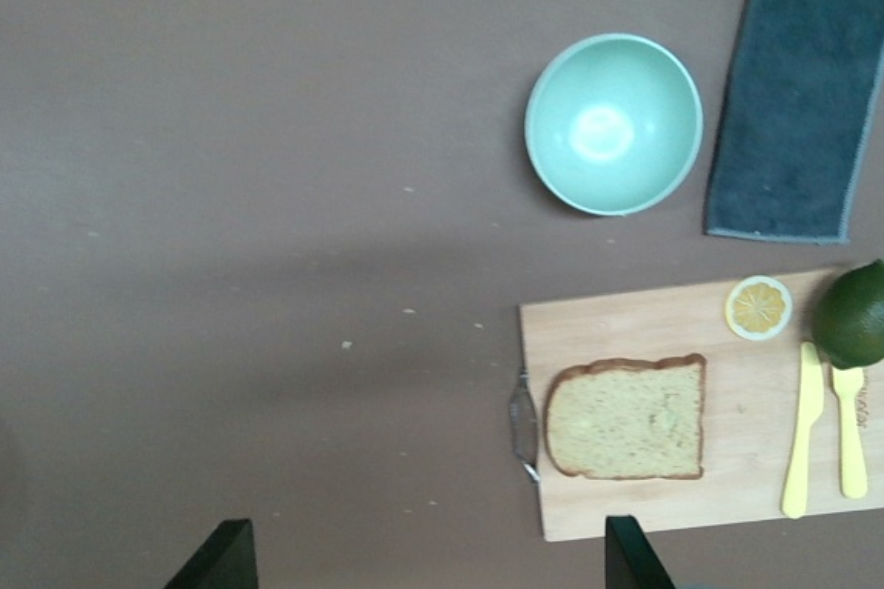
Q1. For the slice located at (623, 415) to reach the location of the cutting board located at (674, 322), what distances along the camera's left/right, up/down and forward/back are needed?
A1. right by 1.6 inches / up by 3.4 inches / back by 0.7 inches

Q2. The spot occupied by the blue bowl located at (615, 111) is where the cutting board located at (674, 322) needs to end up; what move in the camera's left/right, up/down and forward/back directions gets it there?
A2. left by 2.4 inches / up by 6.8 inches / back by 1.6 inches

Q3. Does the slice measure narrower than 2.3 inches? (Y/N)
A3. N

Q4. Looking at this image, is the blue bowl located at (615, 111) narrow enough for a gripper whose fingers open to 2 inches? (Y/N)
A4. N

